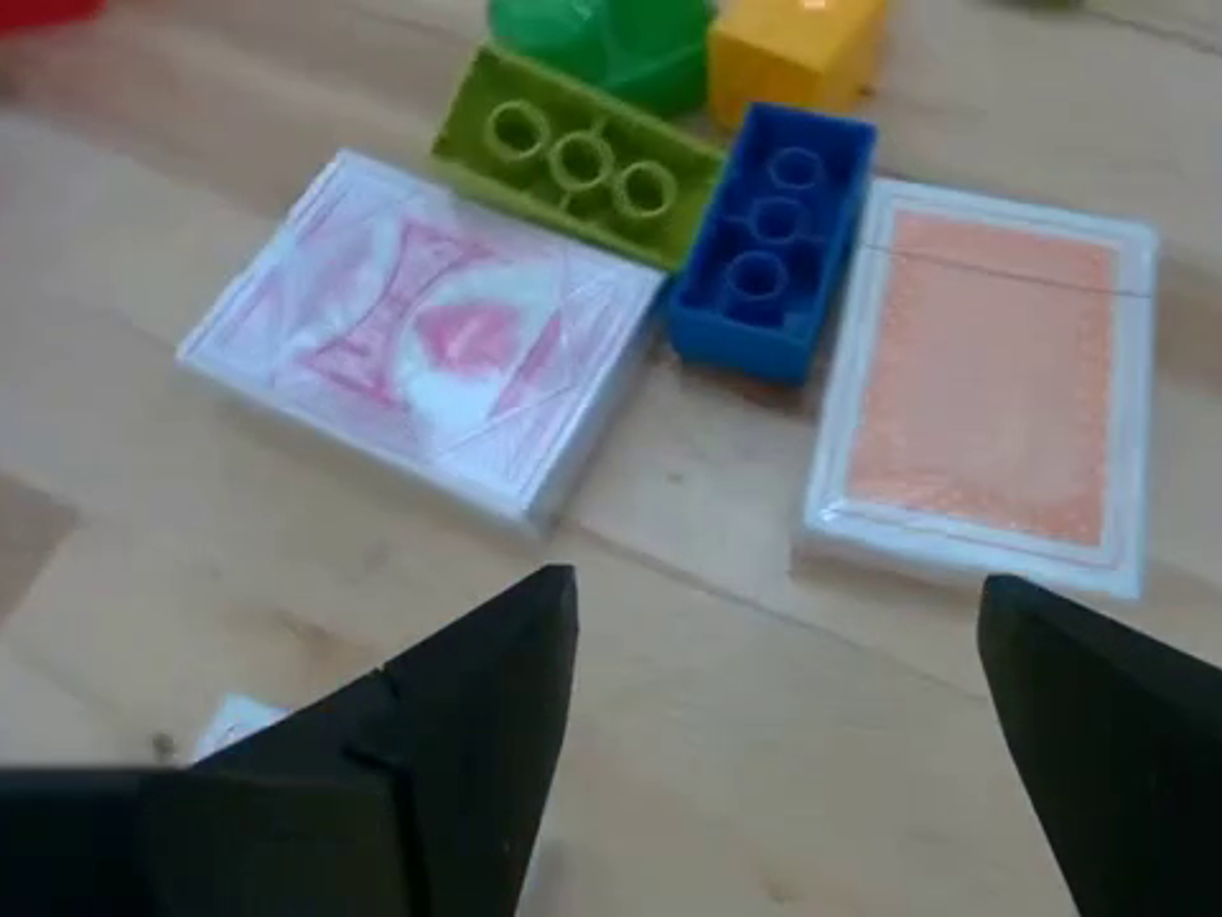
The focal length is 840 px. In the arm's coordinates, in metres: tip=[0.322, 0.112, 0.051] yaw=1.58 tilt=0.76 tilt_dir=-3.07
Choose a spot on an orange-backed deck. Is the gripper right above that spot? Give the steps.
Orange-backed deck: pixel (986, 396)
Spot straight below the gripper: (774, 680)
Error right in the image ≈ 0.047 m
Error up in the image ≈ 0.057 m
Image right, in the arm's axes = (cos(yaw), sin(yaw)) = (cos(1.58), sin(1.58)) = (-0.009, 1.000)
Image up, in the arm's axes = (-sin(yaw), cos(yaw)) = (-1.000, -0.009)
Move = error right * image right + error up * image up = 0.047 * (-0.009, 1.000) + 0.057 * (-1.000, -0.009) = (-0.057, 0.046) m
Goal = tip + move = (0.322, 0.112) + (-0.057, 0.046) = (0.265, 0.158) m
Distance to move = sqrt((-0.057)^2 + 0.046^2) = 0.073 m
Lined up (within 0.02 m)? 0.073 >= 0.02, so no
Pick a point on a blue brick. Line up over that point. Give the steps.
Blue brick: pixel (775, 235)
Spot straight below the gripper: (774, 680)
Error right in the image ≈ 0.003 m
Error up in the image ≈ 0.102 m
Image right, in the arm's axes = (cos(yaw), sin(yaw)) = (cos(1.58), sin(1.58)) = (-0.009, 1.000)
Image up, in the arm's axes = (-sin(yaw), cos(yaw)) = (-1.000, -0.009)
Move = error right * image right + error up * image up = 0.003 * (-0.009, 1.000) + 0.102 * (-1.000, -0.009) = (-0.102, 0.002) m
Goal = tip + move = (0.322, 0.112) + (-0.102, 0.002) = (0.220, 0.114) m
Distance to move = sqrt((-0.102)^2 + 0.002^2) = 0.102 m
Already lined up (within 0.02 m)? 0.102 >= 0.02, so no
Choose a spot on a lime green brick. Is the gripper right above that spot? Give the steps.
Lime green brick: pixel (581, 156)
Spot straight below the gripper: (774, 680)
Error right in the image ≈ -0.043 m
Error up in the image ≈ 0.120 m
Image right, in the arm's axes = (cos(yaw), sin(yaw)) = (cos(1.58), sin(1.58)) = (-0.009, 1.000)
Image up, in the arm's axes = (-sin(yaw), cos(yaw)) = (-1.000, -0.009)
Move = error right * image right + error up * image up = -0.043 * (-0.009, 1.000) + 0.120 * (-1.000, -0.009) = (-0.120, -0.044) m
Goal = tip + move = (0.322, 0.112) + (-0.120, -0.044) = (0.202, 0.068) m
Distance to move = sqrt((-0.120)^2 + (-0.044)^2) = 0.128 m
Lined up (within 0.02 m)? 0.128 >= 0.02, so no
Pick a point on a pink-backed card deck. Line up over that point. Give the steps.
Pink-backed card deck: pixel (431, 332)
Spot straight below the gripper: (774, 680)
Error right in the image ≈ -0.074 m
Error up in the image ≈ 0.074 m
Image right, in the arm's axes = (cos(yaw), sin(yaw)) = (cos(1.58), sin(1.58)) = (-0.009, 1.000)
Image up, in the arm's axes = (-sin(yaw), cos(yaw)) = (-1.000, -0.009)
Move = error right * image right + error up * image up = -0.074 * (-0.009, 1.000) + 0.074 * (-1.000, -0.009) = (-0.073, -0.075) m
Goal = tip + move = (0.322, 0.112) + (-0.073, -0.075) = (0.249, 0.037) m
Distance to move = sqrt((-0.073)^2 + (-0.075)^2) = 0.105 m
Already lined up (within 0.02 m)? 0.105 >= 0.02, so no
